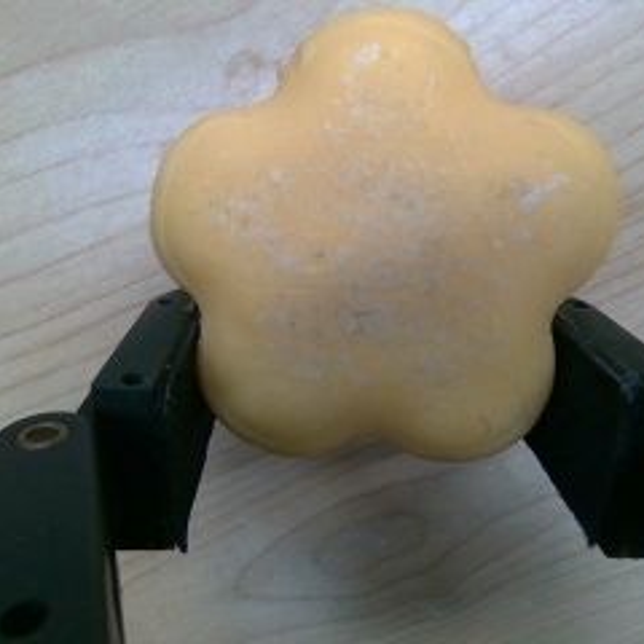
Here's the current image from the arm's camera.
How far should the jaws open to grab the orange flower-shaped soap?
=> Looks like 5.4 centimeters.
